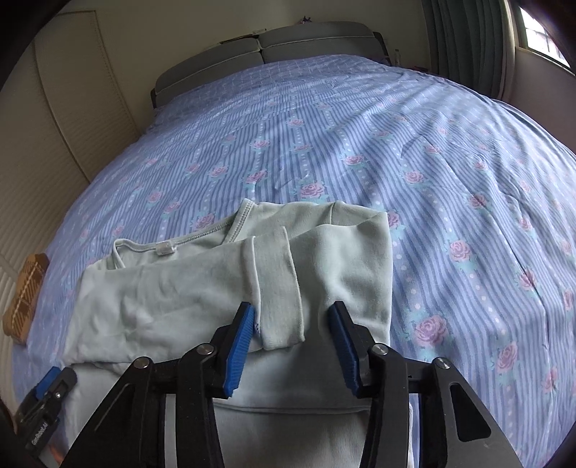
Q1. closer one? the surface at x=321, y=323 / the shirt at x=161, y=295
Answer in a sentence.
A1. In the depth comparison of the surface at x=321, y=323 and the shirt at x=161, y=295, the closer one is the surface at x=321, y=323.

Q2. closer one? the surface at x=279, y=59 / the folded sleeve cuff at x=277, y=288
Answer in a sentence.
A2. In the depth comparison of the surface at x=279, y=59 and the folded sleeve cuff at x=277, y=288, the closer one is the folded sleeve cuff at x=277, y=288.

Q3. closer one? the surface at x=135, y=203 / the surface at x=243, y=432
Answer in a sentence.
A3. In the depth comparison of the surface at x=135, y=203 and the surface at x=243, y=432, the closer one is the surface at x=243, y=432.

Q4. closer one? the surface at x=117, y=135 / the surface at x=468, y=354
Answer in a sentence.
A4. In the depth comparison of the surface at x=117, y=135 and the surface at x=468, y=354, the closer one is the surface at x=468, y=354.

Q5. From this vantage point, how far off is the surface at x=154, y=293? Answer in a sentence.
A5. In this image, the depth of the surface at x=154, y=293 is roughly 15.3 cm.

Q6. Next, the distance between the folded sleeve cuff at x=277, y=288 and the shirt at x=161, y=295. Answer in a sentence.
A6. Measured in 3D, the distance from the folded sleeve cuff at x=277, y=288 to the shirt at x=161, y=295 is 9.7 cm.

